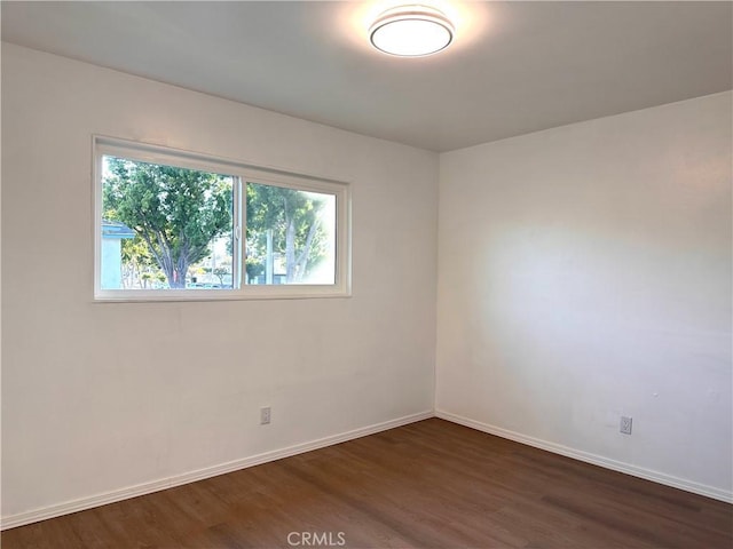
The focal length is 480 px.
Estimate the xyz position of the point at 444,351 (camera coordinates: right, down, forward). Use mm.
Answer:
(735, 724, 4508)

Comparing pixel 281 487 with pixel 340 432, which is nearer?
pixel 281 487

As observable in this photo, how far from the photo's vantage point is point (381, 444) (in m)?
3.78

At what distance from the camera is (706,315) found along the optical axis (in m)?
2.99

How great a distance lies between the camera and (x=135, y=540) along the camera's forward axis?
2.35 metres

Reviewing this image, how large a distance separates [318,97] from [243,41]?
808mm

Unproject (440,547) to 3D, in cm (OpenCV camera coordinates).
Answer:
(36, 134, 235)

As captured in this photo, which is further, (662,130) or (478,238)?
(478,238)

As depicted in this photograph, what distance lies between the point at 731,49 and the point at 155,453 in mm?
3806

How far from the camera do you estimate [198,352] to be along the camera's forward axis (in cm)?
306

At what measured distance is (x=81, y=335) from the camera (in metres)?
2.64

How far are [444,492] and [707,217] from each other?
2.35 meters

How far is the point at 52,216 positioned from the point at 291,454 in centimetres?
218

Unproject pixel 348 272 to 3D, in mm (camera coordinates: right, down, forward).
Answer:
(-143, -14, 3889)

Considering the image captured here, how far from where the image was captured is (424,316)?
14.6 feet

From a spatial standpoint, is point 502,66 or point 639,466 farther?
point 639,466

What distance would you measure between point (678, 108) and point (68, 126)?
3656 mm

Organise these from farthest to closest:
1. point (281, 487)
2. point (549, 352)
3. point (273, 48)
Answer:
point (549, 352)
point (281, 487)
point (273, 48)

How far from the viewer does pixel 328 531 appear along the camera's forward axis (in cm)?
248

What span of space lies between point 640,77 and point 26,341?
143 inches

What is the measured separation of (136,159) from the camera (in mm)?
2877

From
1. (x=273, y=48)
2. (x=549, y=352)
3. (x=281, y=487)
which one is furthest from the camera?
(x=549, y=352)

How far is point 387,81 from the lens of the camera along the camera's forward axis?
284 centimetres
